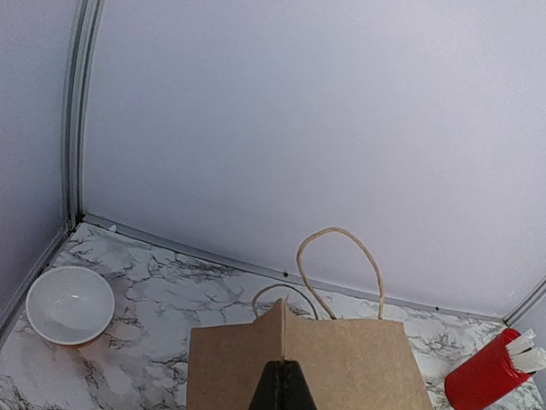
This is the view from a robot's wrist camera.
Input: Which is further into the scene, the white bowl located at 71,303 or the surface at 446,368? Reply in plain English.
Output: Of the pair the white bowl located at 71,303 and the surface at 446,368, the one farther out is the surface at 446,368.
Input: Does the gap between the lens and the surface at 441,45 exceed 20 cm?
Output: Yep.
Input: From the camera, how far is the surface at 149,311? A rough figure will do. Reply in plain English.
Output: The surface at 149,311 lies at roughly 40 cm from the camera.
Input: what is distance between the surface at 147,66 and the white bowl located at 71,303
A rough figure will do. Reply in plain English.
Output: The distance from the surface at 147,66 to the white bowl located at 71,303 is 35 cm.
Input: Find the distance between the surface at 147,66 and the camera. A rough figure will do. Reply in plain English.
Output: Looking through the camera, the surface at 147,66 is about 39 cm away.
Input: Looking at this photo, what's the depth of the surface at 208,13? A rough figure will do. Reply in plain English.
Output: In this image, the depth of the surface at 208,13 is roughly 35 cm.
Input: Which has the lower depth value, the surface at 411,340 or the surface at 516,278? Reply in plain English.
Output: Depth-wise, of the surface at 411,340 and the surface at 516,278, the nearer is the surface at 411,340.
